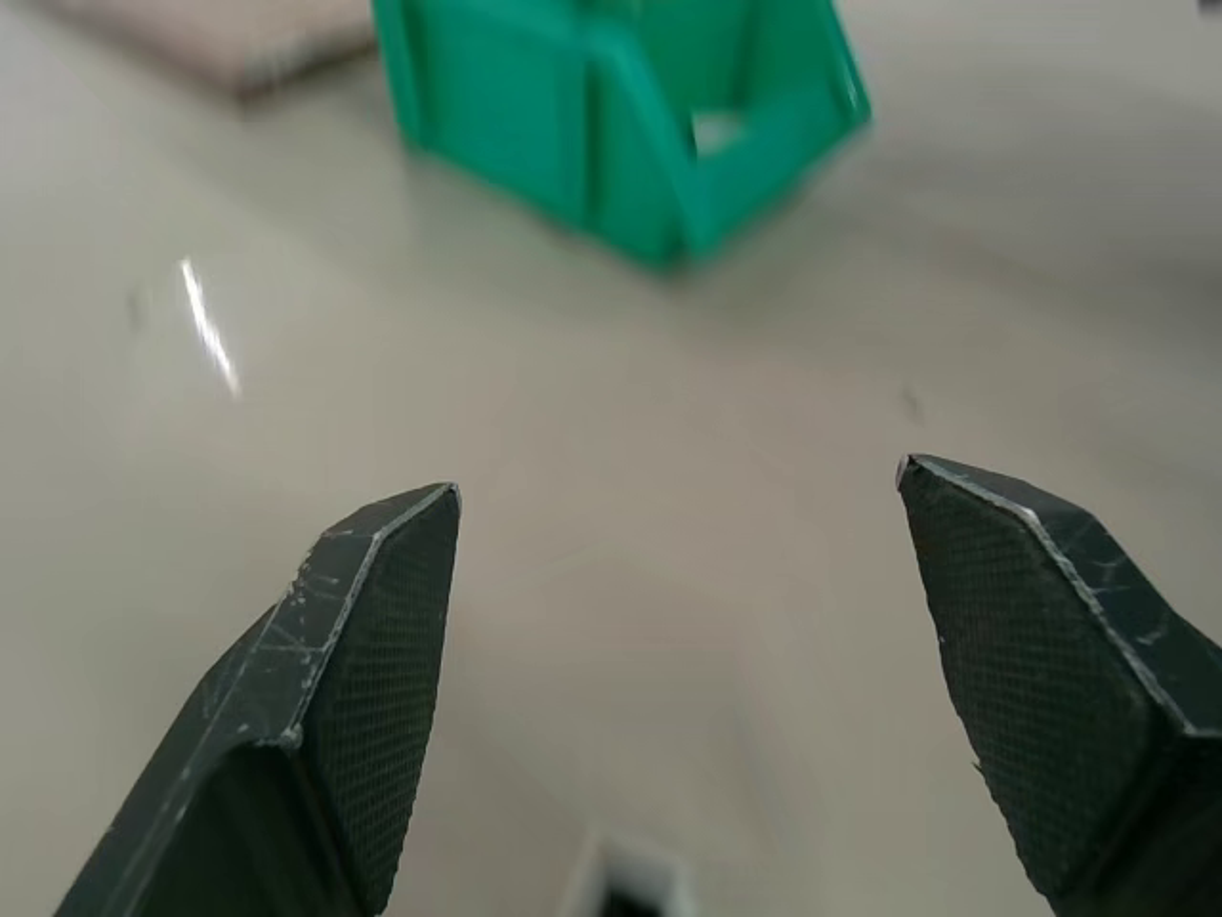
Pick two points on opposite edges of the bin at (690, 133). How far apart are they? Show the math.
True size ≈ 17.4 cm
Edge pixels: (403, 133), (850, 133)
Apparent size = 850 - 403 = 447 px
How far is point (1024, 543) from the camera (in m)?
0.073
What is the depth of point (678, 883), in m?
0.113
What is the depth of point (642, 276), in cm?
25.0
